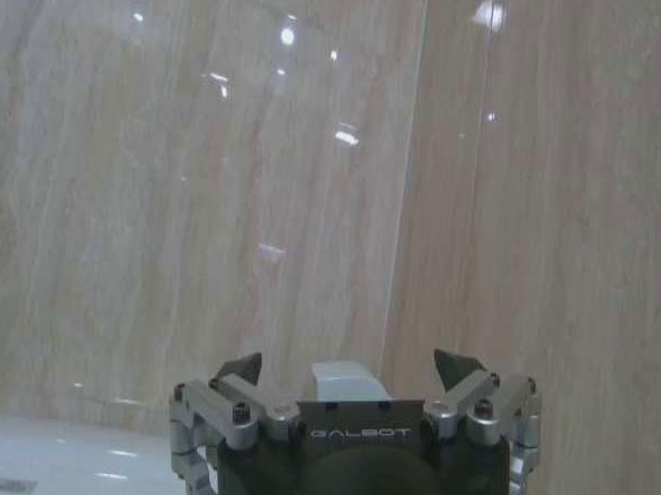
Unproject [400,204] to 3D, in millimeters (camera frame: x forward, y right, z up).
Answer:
(708, 136, 64)

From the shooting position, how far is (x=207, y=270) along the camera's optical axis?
617mm

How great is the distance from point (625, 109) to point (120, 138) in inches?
26.50

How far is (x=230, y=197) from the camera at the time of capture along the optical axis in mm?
636

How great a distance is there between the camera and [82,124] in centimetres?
59.5

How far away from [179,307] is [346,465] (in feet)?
1.825

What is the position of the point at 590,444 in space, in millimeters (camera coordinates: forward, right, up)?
(257, 191, -109)

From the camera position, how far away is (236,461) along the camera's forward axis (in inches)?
4.72

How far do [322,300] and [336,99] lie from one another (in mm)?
295

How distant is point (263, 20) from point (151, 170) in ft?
0.976

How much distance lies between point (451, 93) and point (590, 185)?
32.2cm

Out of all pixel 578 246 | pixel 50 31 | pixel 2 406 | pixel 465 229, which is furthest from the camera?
pixel 50 31

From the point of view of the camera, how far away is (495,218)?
41.4 centimetres

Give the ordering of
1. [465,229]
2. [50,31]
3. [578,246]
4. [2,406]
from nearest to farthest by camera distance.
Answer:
[578,246] → [465,229] → [2,406] → [50,31]

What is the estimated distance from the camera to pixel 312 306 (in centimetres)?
64.8

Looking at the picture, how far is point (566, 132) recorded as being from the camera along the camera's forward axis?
0.328m

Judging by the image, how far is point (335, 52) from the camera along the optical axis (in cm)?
71.5

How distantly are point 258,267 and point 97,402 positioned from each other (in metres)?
0.297

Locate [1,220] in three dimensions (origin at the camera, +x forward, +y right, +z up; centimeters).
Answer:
(55.9, -51.1, 3.1)

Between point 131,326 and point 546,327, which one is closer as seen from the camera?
point 546,327

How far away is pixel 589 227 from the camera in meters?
0.289

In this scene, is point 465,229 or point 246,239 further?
point 246,239

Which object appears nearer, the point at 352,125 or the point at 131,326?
the point at 131,326
